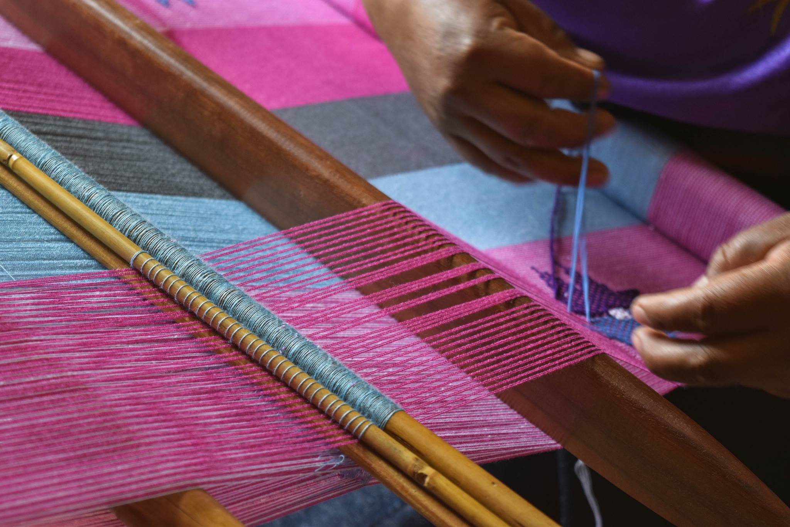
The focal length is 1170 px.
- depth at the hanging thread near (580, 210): 66cm.
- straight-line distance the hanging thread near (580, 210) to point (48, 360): 32cm.
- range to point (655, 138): 70cm.
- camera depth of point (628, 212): 71cm.
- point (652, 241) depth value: 69cm.
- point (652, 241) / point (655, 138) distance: 6cm.
